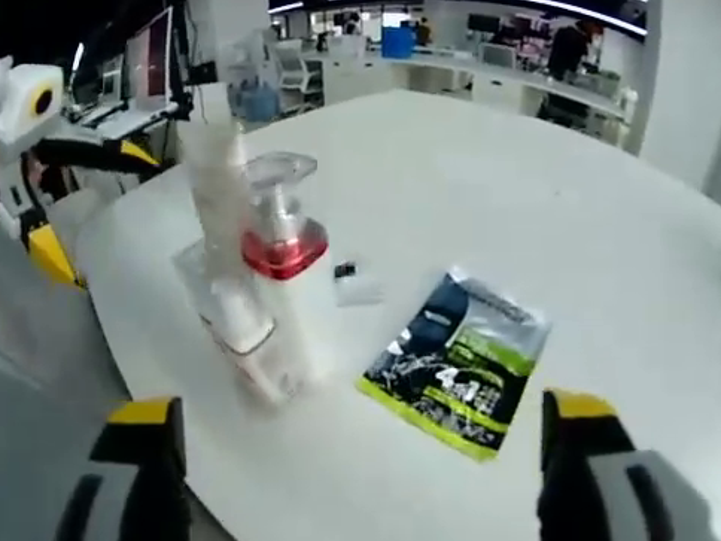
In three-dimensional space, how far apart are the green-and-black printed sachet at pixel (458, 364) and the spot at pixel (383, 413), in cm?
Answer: 7.0
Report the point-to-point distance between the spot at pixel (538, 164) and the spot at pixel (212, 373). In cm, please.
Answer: 63.2
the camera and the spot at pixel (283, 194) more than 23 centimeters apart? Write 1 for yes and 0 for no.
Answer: 0
